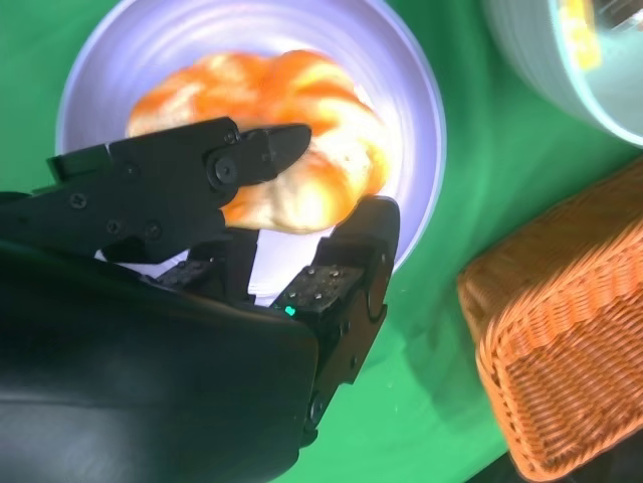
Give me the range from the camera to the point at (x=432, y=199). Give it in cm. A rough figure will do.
24 cm
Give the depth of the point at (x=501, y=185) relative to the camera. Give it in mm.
272 mm
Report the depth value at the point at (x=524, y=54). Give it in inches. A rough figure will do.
7 in
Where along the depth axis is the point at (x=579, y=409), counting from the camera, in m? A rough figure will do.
0.32 m
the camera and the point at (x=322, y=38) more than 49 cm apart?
no
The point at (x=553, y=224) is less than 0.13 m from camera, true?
no
